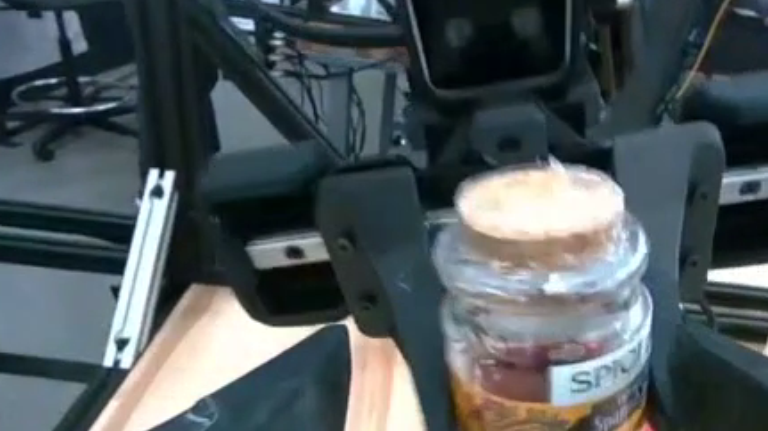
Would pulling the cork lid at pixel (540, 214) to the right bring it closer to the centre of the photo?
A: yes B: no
B: no
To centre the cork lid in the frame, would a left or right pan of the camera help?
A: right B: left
A: right
